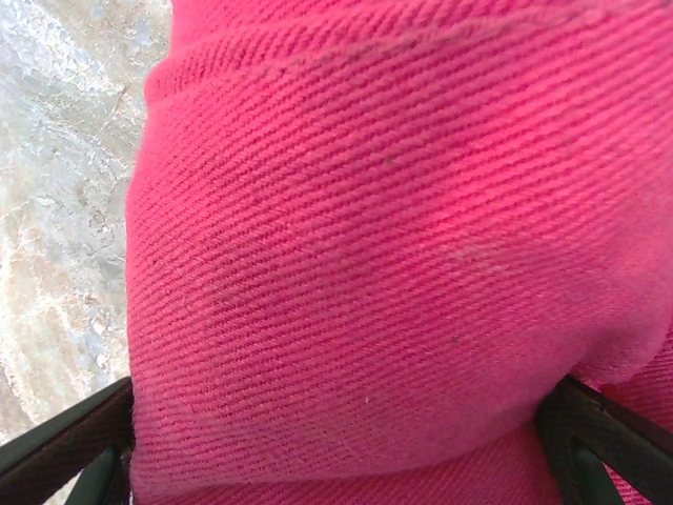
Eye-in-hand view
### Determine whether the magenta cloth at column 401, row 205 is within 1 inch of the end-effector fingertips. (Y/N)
N

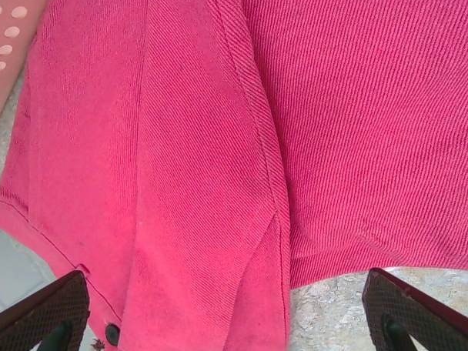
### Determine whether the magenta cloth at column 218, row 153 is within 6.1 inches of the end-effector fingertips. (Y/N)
Y

